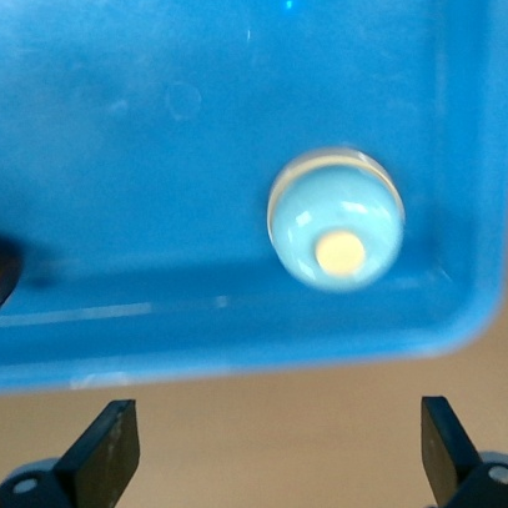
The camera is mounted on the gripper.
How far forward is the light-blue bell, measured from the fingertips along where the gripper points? Looking down the gripper's axis, the fingertips are behind the light-blue bell by 4.3 centimeters.
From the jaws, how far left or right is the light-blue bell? To line the gripper up with the light-blue bell, it needs to move 2.1 centimeters right.
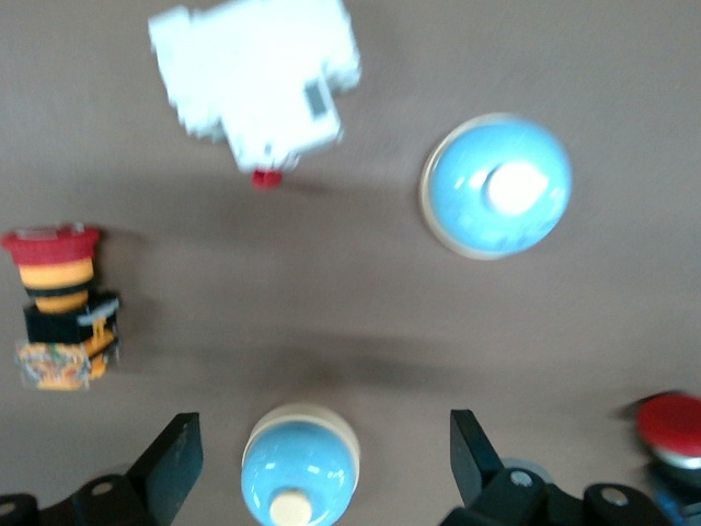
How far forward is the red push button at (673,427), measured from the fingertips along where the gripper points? Looking down the gripper's axis, the fingertips are behind the red push button at (673,427) by 3.3 centimeters.
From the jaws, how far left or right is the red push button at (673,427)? To line the gripper up with the red push button at (673,427), it needs to move 16.4 centimeters right.
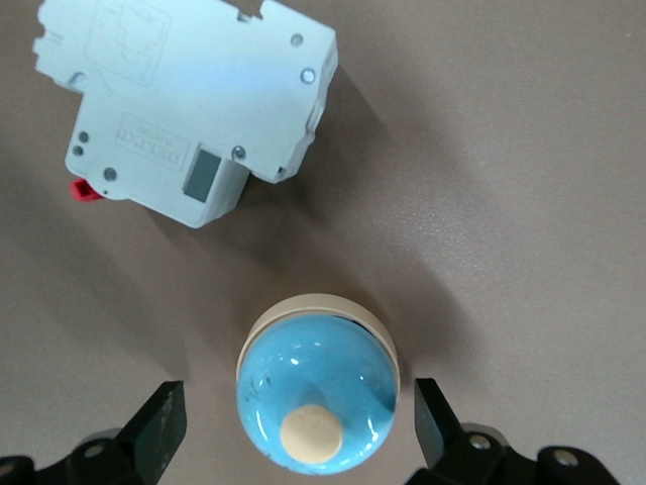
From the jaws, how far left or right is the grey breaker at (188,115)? To line the gripper up with the grey breaker at (188,115), it needs to move 2.7 centimeters left.
